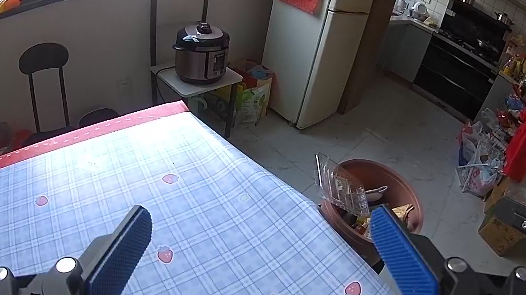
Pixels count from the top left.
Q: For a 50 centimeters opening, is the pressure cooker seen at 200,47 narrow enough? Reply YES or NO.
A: YES
